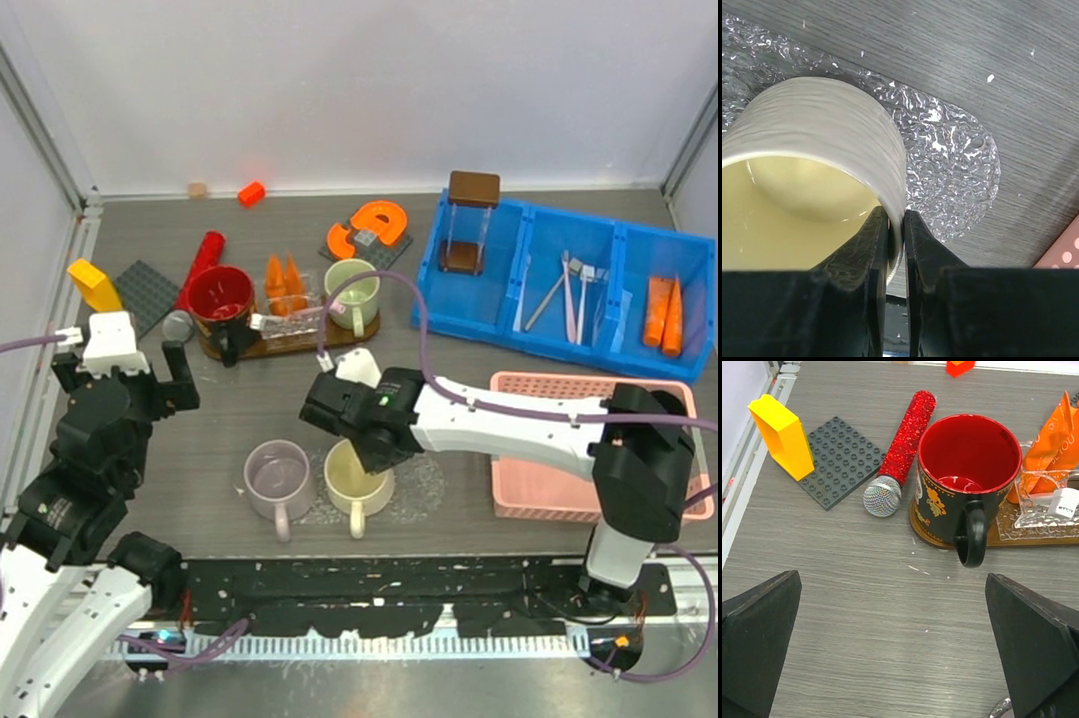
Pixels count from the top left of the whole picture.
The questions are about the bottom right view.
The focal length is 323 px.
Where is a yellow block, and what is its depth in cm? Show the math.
Location: (781, 435)
Edge pixels: (764, 394), (804, 477)
Size in pixels = sqrt((804 - 764)^2 + (477 - 394)^2) = 92 px
Actual size: about 11.6 cm
Distance from the camera = focal length * actual size / size in pixels = 323 * 11.6 / 92 = 40.7 cm
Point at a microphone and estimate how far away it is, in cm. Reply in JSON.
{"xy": [902, 443], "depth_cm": 46.2}
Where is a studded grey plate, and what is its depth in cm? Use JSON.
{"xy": [841, 460], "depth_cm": 48.3}
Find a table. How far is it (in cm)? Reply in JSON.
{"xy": [842, 584], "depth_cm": 40.4}
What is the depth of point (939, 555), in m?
0.420
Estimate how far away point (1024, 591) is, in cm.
11.4
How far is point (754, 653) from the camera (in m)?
0.103
